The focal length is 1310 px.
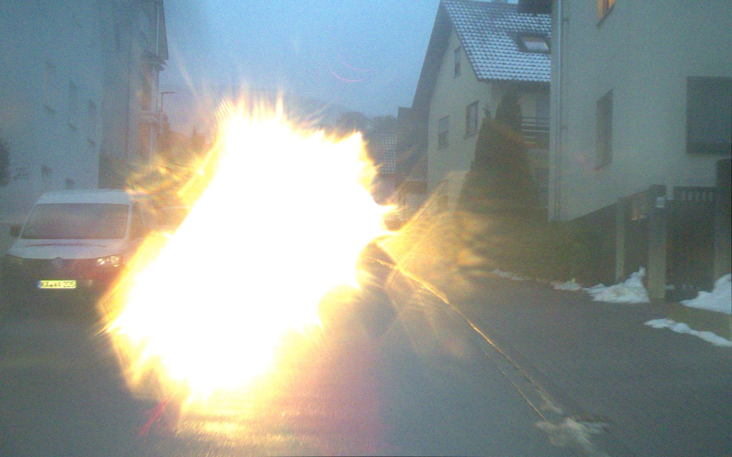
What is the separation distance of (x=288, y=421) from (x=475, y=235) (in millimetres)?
28321

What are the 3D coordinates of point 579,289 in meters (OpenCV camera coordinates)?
(3.79, 1.14, 22.89)

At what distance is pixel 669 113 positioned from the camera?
21.9 meters

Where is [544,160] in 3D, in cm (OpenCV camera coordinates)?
(709, -246, 5114)

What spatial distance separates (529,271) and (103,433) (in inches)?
749

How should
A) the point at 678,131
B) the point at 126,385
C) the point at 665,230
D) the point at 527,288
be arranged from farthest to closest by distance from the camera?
the point at 527,288 → the point at 678,131 → the point at 665,230 → the point at 126,385

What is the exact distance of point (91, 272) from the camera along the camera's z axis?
17.8 meters

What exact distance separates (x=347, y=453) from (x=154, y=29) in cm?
5625

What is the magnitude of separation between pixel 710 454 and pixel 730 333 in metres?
5.51

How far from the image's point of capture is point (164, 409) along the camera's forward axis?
978 cm

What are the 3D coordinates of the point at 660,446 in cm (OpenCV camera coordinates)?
(190, 142, 837)

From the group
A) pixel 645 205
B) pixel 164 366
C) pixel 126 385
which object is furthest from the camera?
pixel 645 205

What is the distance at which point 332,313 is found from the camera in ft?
60.8

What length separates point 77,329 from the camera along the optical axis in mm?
17608

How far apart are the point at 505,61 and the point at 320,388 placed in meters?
41.3

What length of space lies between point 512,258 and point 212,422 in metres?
20.7

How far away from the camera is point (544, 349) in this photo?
13658mm

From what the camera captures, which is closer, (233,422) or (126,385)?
(233,422)

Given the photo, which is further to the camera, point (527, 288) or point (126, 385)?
point (527, 288)

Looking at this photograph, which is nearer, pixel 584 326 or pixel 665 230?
pixel 584 326

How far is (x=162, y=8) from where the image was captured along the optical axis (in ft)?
212

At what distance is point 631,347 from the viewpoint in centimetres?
1347

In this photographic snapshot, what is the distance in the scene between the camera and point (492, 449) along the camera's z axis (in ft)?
27.3
